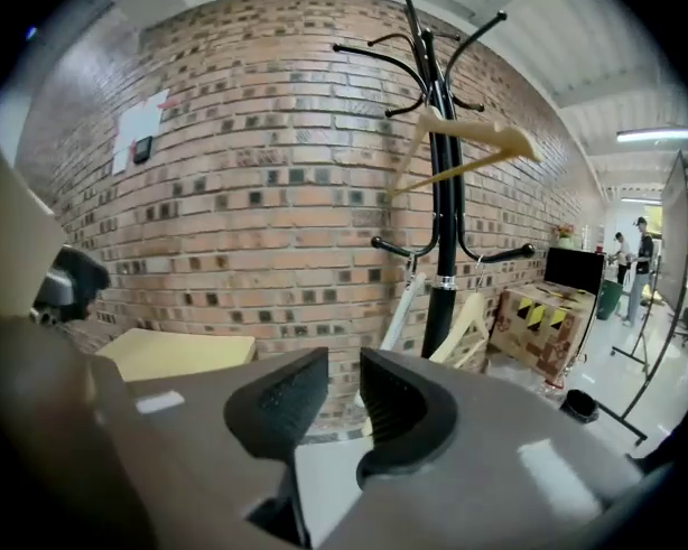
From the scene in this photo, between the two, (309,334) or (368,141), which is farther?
(309,334)

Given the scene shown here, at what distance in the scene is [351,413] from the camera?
0.69 metres

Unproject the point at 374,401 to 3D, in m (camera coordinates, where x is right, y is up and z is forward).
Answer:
(0.019, -0.078, 0.091)

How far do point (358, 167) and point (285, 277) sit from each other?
1.290ft

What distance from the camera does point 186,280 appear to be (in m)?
0.44

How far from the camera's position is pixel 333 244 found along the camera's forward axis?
0.49 meters

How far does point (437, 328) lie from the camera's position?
0.30 m

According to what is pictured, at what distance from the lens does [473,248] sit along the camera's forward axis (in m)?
0.58

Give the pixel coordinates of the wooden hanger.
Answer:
[462, 139]

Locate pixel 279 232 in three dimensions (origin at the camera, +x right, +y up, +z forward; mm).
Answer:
(-184, 121, 456)

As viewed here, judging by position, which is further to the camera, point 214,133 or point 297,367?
point 214,133

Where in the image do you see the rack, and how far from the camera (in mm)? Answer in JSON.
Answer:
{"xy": [440, 206], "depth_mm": 256}

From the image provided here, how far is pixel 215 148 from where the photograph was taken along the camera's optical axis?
1.160 feet

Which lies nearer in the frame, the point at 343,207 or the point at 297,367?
the point at 297,367

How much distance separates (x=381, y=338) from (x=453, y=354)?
0.42 m

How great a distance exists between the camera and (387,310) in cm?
57.6

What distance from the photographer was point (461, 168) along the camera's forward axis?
0.14 m

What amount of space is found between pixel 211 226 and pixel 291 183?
0.27 metres

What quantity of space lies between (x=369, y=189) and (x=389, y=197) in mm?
69
